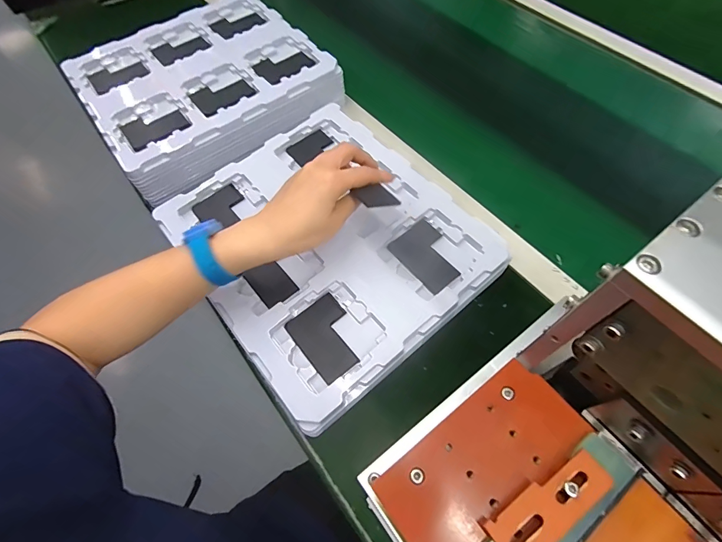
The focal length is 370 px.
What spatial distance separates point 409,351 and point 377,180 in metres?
0.170

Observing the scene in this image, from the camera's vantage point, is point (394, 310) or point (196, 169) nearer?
point (394, 310)

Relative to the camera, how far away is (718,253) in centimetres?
16.1

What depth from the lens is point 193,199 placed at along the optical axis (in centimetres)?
45.5

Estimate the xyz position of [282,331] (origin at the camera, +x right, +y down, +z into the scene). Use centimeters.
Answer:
(-7.8, 6.1, 37.6)

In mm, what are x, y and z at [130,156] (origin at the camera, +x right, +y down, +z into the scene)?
(-284, -140, 461)

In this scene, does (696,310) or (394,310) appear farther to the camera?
(394,310)

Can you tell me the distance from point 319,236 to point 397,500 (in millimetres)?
215

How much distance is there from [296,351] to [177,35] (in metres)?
0.548

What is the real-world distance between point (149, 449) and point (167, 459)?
29 mm

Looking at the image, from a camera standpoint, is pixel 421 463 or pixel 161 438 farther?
pixel 161 438

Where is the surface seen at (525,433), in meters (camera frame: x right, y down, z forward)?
(0.112, 0.110, 0.254)

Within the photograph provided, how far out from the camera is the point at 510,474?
0.800ft

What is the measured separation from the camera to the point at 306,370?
355mm

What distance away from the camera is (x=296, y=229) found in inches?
12.86

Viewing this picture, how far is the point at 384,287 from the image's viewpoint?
15.40 inches

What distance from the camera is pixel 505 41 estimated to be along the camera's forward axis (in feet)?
3.162

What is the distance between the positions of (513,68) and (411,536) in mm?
1114

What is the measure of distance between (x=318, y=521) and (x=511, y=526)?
1.037 ft

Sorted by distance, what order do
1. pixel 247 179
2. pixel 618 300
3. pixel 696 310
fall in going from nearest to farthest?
pixel 696 310, pixel 618 300, pixel 247 179

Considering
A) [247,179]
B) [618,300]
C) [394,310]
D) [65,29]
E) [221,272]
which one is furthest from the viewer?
[65,29]

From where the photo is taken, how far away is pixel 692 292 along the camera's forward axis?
153mm

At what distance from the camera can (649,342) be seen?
0.579 feet
